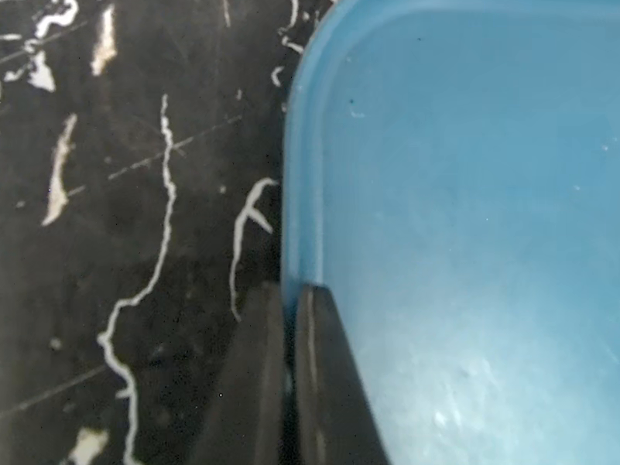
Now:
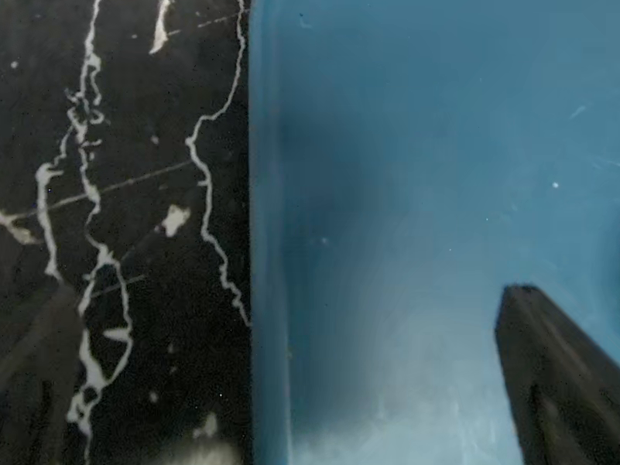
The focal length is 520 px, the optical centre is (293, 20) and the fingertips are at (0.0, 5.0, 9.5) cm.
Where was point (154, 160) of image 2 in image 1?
[55, 372]
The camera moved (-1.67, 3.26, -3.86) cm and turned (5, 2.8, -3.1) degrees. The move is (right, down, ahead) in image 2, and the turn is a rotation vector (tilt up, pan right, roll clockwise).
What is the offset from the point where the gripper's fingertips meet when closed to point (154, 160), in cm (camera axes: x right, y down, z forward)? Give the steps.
Same point in image 1: (55, 372)
Lens distortion: small
Without the rotation = (55, 372) rotated by (-5, -2.8, 3.1) degrees = (-16, 437)
Disparity in y = 437 - 160 = 277 px
Pixels from centre = 437 - 20 = 417 px
Depth = (focal length · move down - pixels from centre · move ahead) / disparity = (520 · 3.26 - 417 · (-3.86)) / 277 = (1695.2 - (-1609.62)) / 277 = 3304.82 / 277 = 11.9 cm
Right of the camera ≈ -3.2 cm
Down from the camera ≈ 3.0 cm
Offset = (right, down, depth) - fingertips = (-3.2, 3.0, 11.9) - (0.0, 5.0, 9.5) = (-3.2, -2.0, 2.4) cm
Between the fingers? no
